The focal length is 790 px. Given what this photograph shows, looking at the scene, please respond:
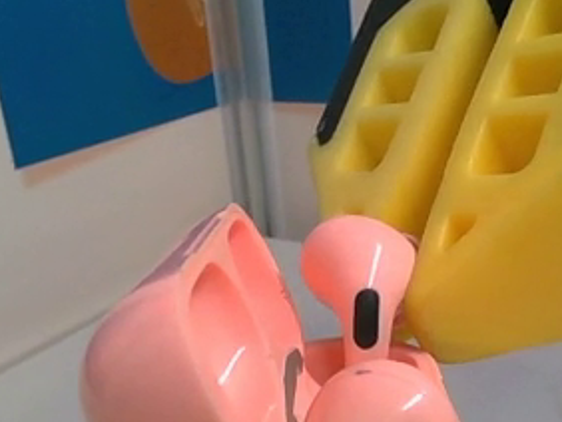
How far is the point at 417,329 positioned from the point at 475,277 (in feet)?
0.04

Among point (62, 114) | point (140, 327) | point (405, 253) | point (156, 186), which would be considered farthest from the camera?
point (156, 186)

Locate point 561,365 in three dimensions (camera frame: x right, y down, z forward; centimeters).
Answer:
(18.8, 10.3, 50.2)

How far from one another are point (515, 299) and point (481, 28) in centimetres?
5.1

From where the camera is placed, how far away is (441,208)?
4.44 inches

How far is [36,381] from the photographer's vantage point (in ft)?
1.84

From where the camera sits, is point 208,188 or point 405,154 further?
point 208,188

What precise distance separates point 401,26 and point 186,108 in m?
0.65

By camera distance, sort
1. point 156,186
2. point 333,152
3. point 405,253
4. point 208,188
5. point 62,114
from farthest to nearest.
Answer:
point 208,188 > point 156,186 > point 62,114 > point 333,152 > point 405,253

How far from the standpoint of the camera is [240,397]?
68 mm

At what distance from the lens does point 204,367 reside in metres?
0.06

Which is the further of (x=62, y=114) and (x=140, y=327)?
(x=62, y=114)

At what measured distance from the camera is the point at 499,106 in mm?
115

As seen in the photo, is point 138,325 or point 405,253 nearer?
point 138,325

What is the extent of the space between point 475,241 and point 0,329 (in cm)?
57.5

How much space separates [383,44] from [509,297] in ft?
0.19

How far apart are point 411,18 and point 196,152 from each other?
2.179 feet

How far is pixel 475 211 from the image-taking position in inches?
4.23

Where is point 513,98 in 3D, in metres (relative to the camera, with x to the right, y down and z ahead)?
(0.034, -0.016, 0.114)

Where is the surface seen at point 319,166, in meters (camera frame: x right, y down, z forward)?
(0.007, -0.008, 0.139)

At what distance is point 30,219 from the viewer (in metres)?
0.64

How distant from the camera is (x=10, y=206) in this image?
624 millimetres

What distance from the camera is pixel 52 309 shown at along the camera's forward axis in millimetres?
661
